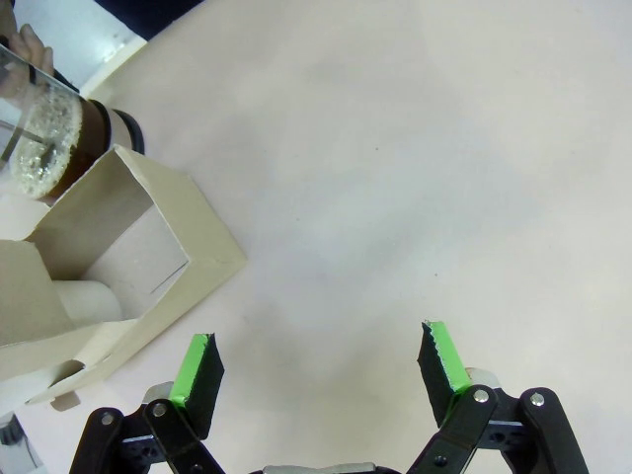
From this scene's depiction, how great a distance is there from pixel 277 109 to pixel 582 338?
0.941ft

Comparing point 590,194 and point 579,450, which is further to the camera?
point 590,194

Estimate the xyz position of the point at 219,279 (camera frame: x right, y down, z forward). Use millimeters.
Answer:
(-64, 25, 233)

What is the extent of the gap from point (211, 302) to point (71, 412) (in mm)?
202

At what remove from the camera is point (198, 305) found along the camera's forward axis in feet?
0.82

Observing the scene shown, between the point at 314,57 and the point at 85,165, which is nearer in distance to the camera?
the point at 85,165

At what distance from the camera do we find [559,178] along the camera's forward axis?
0.722 ft

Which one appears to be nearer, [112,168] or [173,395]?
[173,395]

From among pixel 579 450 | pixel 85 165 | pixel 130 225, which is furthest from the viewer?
pixel 130 225

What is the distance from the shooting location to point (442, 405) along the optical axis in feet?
0.34

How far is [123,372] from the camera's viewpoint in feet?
0.84

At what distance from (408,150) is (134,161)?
6.87 inches

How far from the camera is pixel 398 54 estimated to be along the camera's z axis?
0.795ft

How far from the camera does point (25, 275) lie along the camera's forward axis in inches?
5.82

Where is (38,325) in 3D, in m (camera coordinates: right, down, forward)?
(-0.133, 0.040, 0.132)

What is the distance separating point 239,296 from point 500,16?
1.023 ft

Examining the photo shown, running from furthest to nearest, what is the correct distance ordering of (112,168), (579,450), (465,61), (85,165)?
(465,61)
(85,165)
(112,168)
(579,450)

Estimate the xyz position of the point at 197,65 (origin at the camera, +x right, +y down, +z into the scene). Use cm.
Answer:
(-9.9, -14.8, 26.4)

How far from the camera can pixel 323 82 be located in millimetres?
248

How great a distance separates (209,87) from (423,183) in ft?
0.59

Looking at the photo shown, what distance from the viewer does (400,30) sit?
243 millimetres

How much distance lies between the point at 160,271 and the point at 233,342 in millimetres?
78

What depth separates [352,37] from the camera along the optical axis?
0.814 feet
